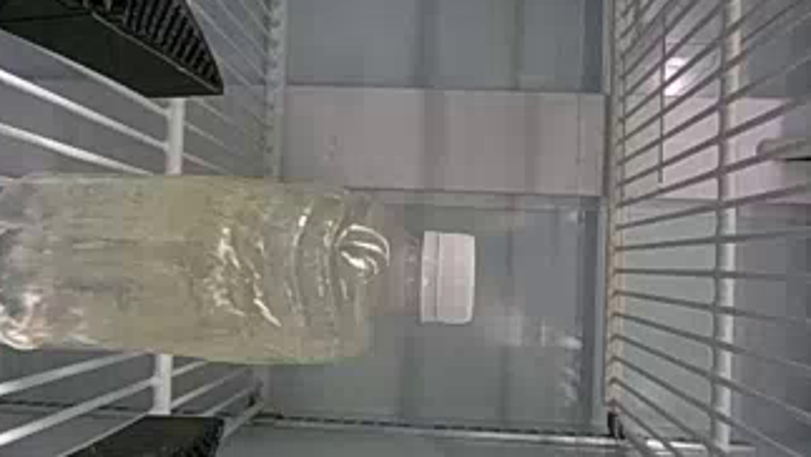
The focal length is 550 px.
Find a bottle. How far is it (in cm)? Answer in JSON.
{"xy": [209, 267], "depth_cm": 15.6}
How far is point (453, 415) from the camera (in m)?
0.463
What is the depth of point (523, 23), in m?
0.461
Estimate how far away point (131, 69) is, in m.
0.148
